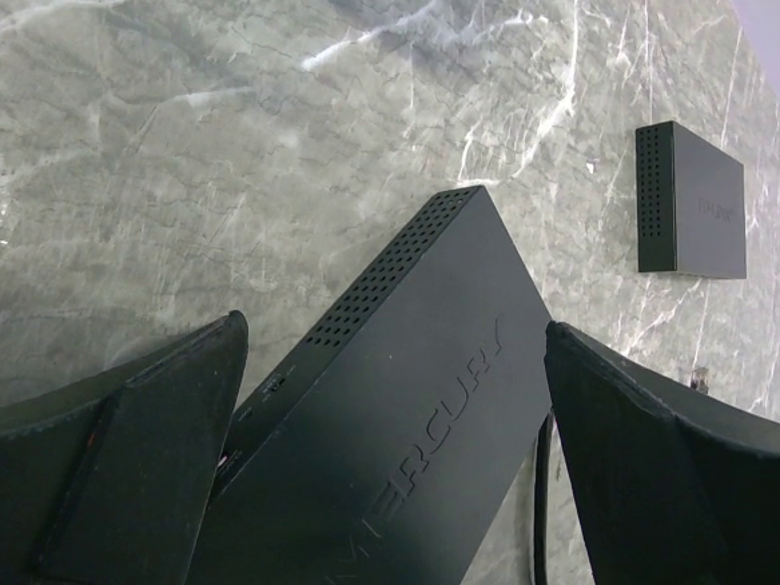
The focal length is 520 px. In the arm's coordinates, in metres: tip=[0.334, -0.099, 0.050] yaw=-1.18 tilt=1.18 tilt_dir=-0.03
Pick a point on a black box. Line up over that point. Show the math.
Black box: at (691, 217)
Going straight down, the gripper lands at: (371, 329)
Gap right in the picture ≈ 0.277 m
Gap up in the picture ≈ 0.081 m
Picture right, in the arm's axes = (cos(yaw), sin(yaw)) = (cos(-1.18), sin(-1.18)) = (0.381, -0.925)
Picture up, in the arm's axes = (-sin(yaw), cos(yaw)) = (0.925, 0.381)
Move = gap right × picture right + gap up × picture up = 0.277 × (0.381, -0.925) + 0.081 × (0.925, 0.381) = (0.180, -0.225) m
Goal = tip + move = (0.334, -0.099) + (0.180, -0.225) = (0.514, -0.324) m
Length of the move = √(0.180² + (-0.225)²) = 0.288 m
Lined up before the move (within 0.02 m)? 0.288 ≥ 0.02, so no
